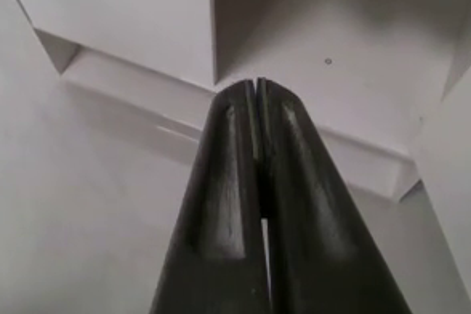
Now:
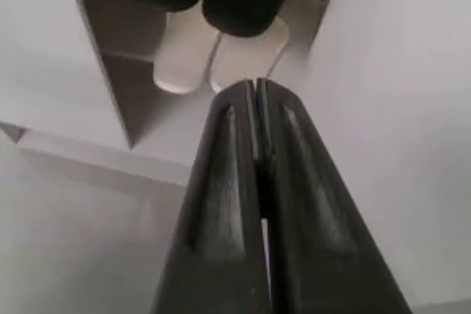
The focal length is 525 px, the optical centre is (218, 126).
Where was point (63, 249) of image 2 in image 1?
[94, 216]
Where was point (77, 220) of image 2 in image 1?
[118, 181]
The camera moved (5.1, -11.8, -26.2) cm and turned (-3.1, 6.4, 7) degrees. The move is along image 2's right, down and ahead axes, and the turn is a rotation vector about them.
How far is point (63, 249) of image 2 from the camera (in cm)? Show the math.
Match in image 1: (94, 216)
Lens distortion: small
With the camera's turn undone = (94, 216) rotated by (3.1, -6.4, -7) degrees = (42, 208)
Shift in y = 208 - 249 = -41 px
Pixels from centre = 208 - 126 = 82 px
Depth = (focal length * move down - pixels from centre * move ahead) / shift = (525 * (-11.8) - 82 * (-26.2)) / (-41) = (-6195 - (-2148.4)) / (-41) = -4046.6 / (-41) = 98.7 cm
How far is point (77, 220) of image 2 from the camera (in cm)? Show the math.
Match in image 1: (118, 181)
Lens distortion: small
With the camera's turn undone = (118, 181) rotated by (3.1, -6.4, -7) degrees = (62, 169)
Shift in y = 169 - 220 = -51 px
Pixels from centre = 169 - 126 = 43 px
Depth = (focal length * move down - pixels from centre * move ahead) / shift = (525 * (-11.8) - 43 * (-26.2)) / (-51) = (-6195 - (-1126.6)) / (-51) = -5068.4 / (-51) = 99.4 cm
